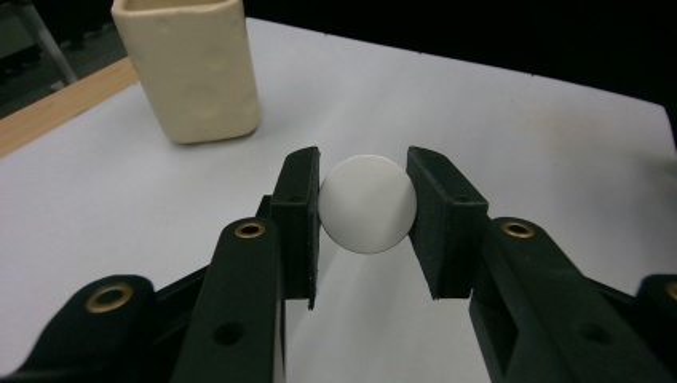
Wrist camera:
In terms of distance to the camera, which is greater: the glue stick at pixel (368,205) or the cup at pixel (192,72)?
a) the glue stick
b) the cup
b

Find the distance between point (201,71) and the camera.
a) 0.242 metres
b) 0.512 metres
a

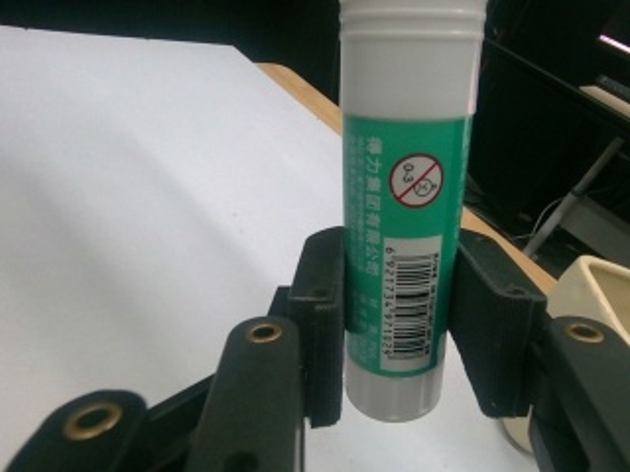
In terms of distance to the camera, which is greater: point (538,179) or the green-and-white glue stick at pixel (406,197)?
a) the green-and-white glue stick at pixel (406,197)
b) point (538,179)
b

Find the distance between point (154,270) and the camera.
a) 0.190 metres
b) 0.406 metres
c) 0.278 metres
c

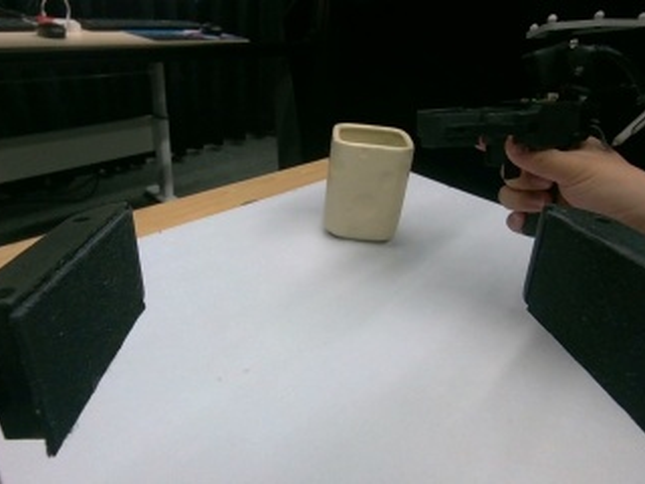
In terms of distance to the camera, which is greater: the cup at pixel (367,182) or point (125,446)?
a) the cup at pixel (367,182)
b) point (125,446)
a

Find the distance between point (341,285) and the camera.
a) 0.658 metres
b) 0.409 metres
b

